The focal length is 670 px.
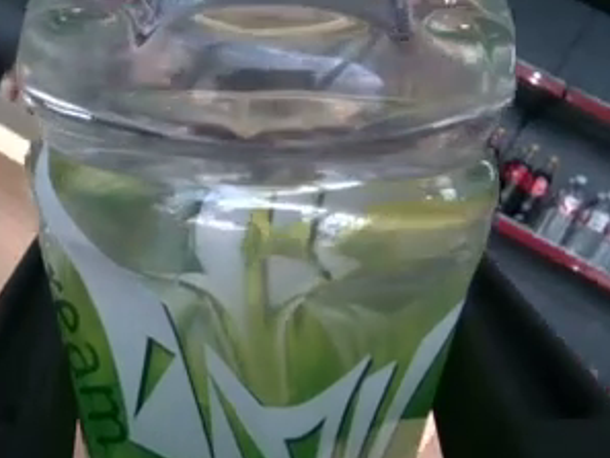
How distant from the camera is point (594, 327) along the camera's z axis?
6.837 ft

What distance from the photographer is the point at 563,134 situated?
6.574 feet

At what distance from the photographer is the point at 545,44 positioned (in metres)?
2.12

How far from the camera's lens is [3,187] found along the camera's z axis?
541 millimetres

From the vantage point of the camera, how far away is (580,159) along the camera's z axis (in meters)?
2.01

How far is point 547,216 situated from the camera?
76.20 inches
